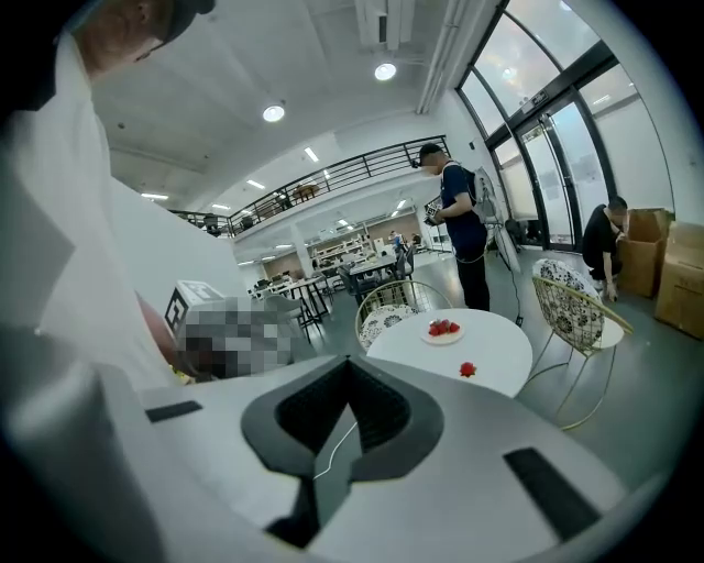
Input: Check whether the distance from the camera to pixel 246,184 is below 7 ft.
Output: No
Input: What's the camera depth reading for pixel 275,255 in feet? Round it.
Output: 18 ft
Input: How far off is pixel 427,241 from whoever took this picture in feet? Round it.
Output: 18 ft
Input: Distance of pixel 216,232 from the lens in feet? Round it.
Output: 14 ft
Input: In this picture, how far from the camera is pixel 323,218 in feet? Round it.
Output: 15 ft
